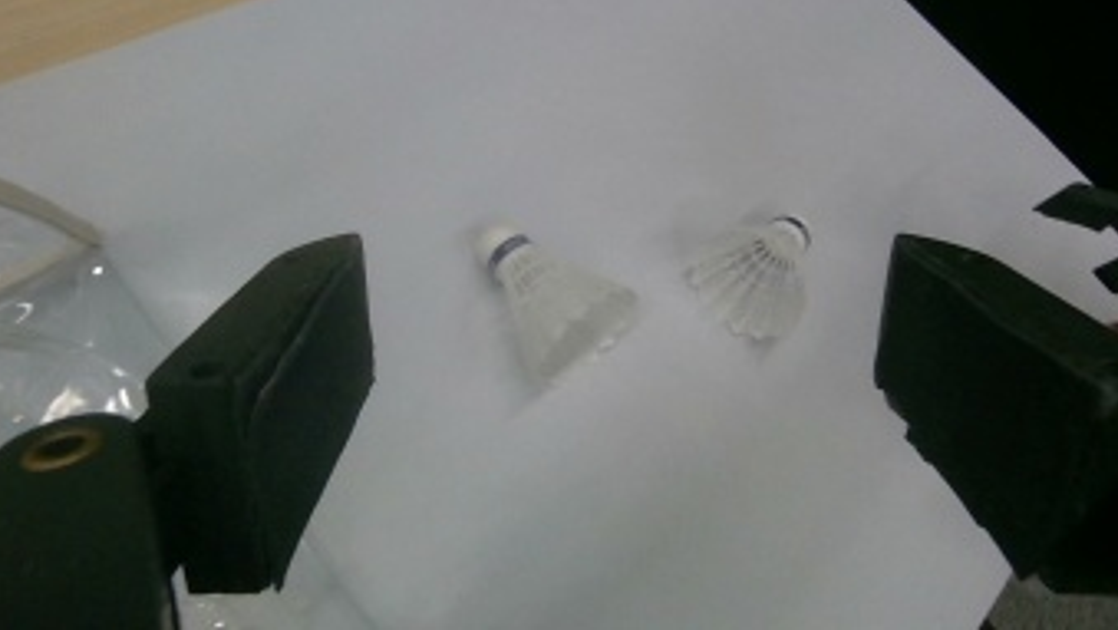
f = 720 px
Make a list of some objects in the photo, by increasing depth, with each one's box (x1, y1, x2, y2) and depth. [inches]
white shuttlecock: [478, 228, 637, 383]; 12.3 in
white shuttlecock: [686, 218, 811, 340]; 16.2 in

